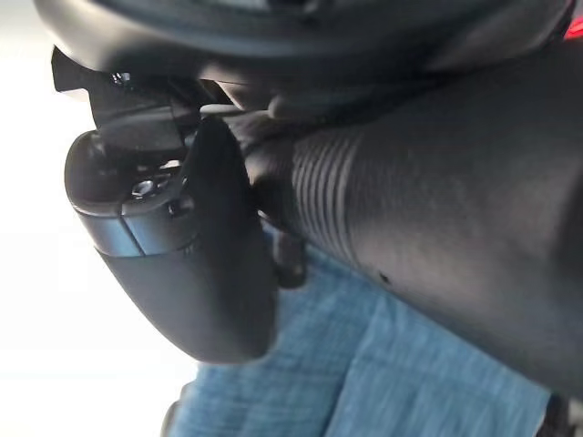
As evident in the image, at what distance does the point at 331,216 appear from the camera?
0.222 ft

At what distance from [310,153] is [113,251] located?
0.052 meters

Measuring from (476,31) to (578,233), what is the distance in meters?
0.034

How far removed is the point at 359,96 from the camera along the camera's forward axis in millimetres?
59

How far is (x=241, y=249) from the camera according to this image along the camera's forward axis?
7.6cm

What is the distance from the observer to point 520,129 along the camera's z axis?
3.8 centimetres

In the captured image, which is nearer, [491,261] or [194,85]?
[491,261]

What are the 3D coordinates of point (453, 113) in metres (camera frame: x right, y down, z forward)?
(0.027, -0.019, 0.046)

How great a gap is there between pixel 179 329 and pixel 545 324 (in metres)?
0.078

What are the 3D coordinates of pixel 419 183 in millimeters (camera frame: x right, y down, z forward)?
(22, -8, 47)

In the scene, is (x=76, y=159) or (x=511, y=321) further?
(x=76, y=159)

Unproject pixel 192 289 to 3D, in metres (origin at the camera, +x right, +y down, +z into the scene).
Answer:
(-0.025, 0.015, 0.069)

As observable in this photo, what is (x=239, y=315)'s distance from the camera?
8.2 centimetres

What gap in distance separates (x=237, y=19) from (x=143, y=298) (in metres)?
0.063

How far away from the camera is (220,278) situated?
0.071 meters

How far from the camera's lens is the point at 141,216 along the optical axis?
0.176 ft

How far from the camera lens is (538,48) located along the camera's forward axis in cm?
4.7

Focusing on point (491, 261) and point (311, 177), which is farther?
point (311, 177)

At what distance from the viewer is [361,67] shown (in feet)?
0.163

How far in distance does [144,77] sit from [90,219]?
31 mm
